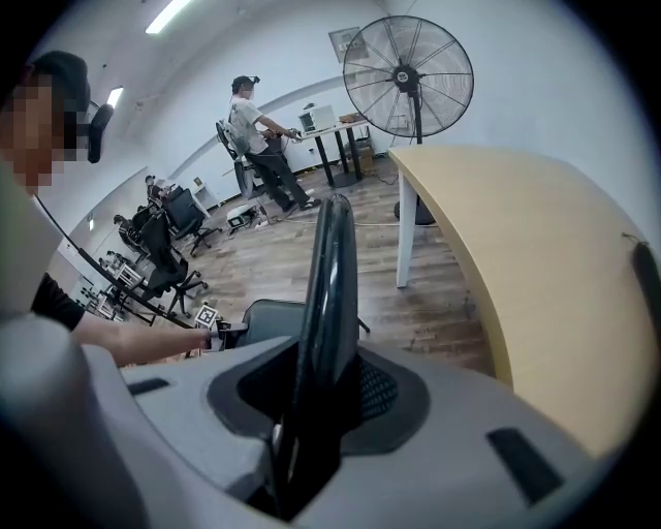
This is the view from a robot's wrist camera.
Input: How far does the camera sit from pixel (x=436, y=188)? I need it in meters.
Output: 0.22 m
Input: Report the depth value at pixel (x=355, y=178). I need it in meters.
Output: 2.03 m
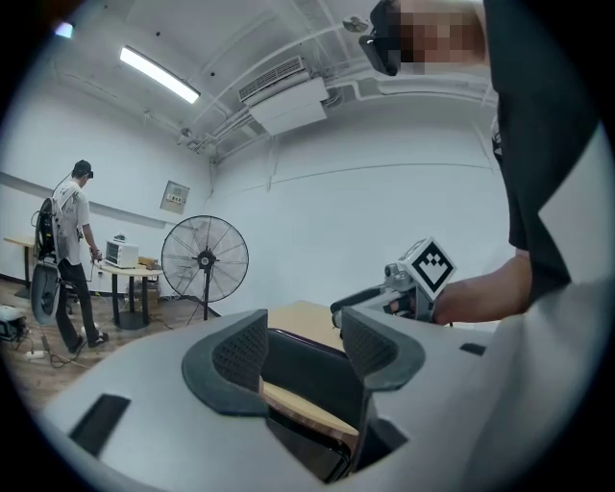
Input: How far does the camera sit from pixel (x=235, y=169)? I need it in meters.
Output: 2.48 m
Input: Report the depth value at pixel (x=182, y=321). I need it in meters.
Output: 1.58 m
